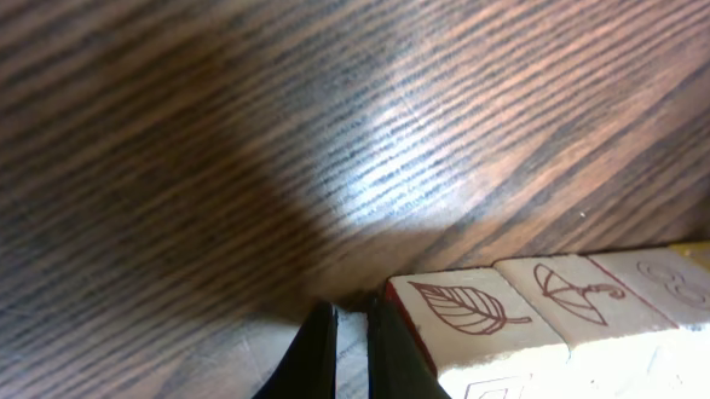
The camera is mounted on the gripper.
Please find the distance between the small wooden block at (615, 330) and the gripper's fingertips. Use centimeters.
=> 6.2 centimeters.
